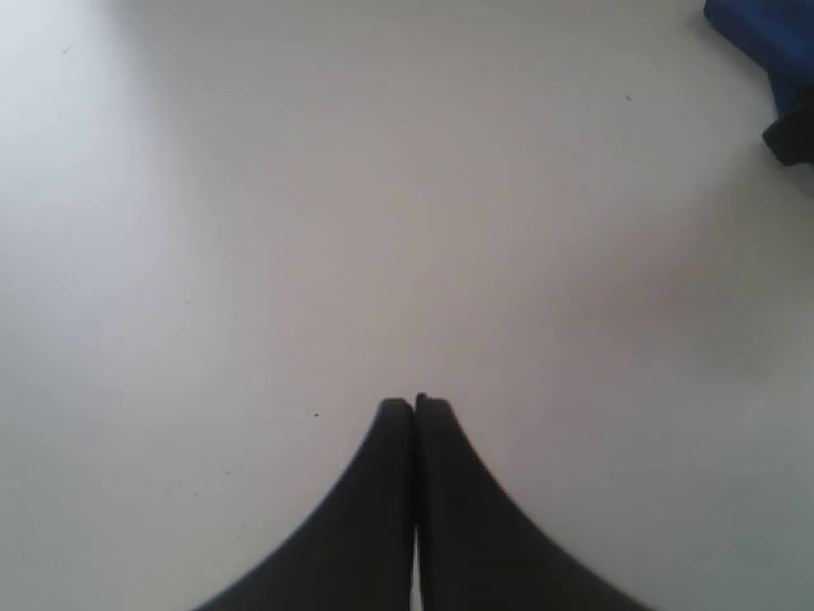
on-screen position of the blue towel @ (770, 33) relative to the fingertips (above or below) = above
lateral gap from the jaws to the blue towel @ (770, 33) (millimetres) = right: 218
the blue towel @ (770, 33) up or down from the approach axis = up
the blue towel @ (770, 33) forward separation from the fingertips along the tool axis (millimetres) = 306
